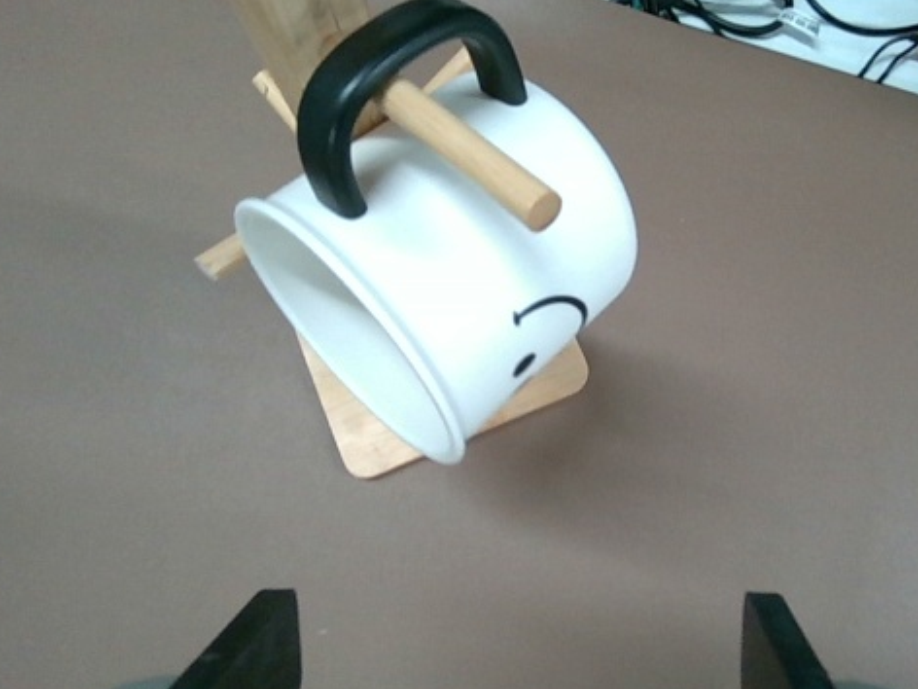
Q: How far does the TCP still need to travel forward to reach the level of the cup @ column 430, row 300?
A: Looks like 31 millimeters.
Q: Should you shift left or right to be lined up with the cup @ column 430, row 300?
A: Left, judging by the image.
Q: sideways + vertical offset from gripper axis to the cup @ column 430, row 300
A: It's 24 millimeters to the left and 72 millimeters up in the gripper's frame.
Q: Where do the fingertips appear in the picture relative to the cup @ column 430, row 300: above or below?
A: In the picture, the fingertips are below the cup @ column 430, row 300.
